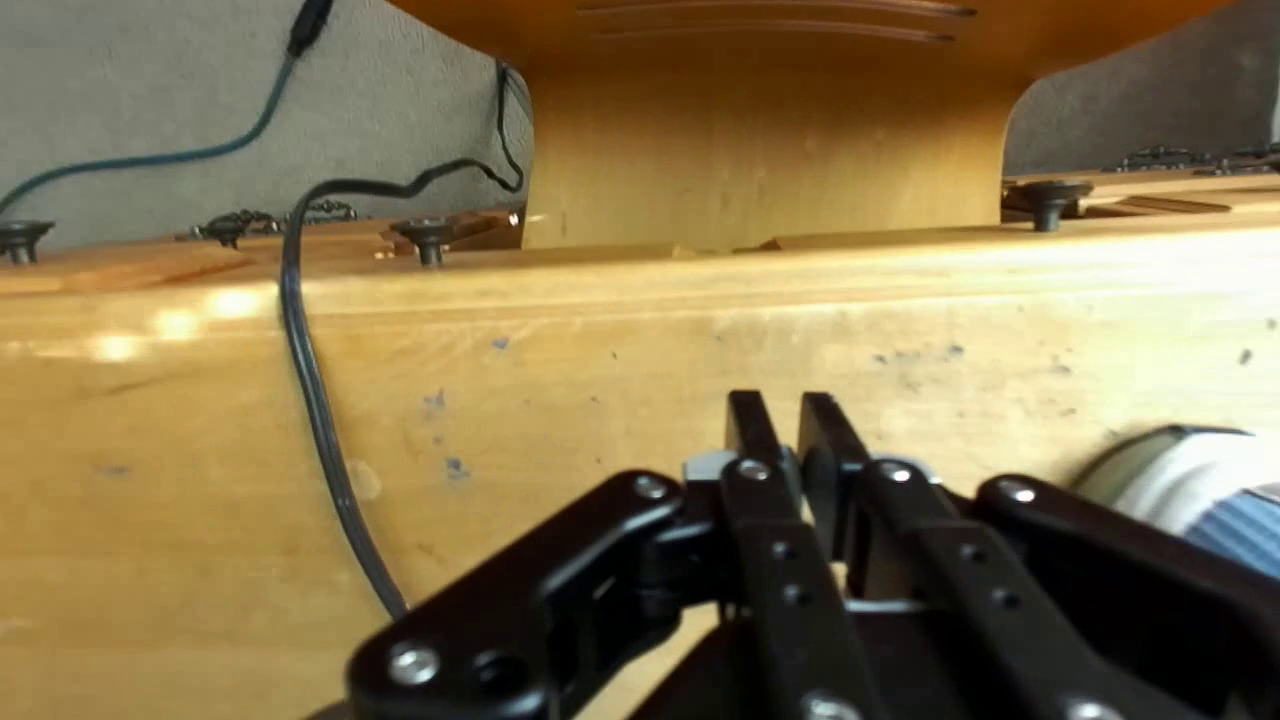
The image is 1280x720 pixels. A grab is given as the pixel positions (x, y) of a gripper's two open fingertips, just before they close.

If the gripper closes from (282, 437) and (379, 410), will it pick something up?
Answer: Yes

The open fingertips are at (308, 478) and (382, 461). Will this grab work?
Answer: Yes

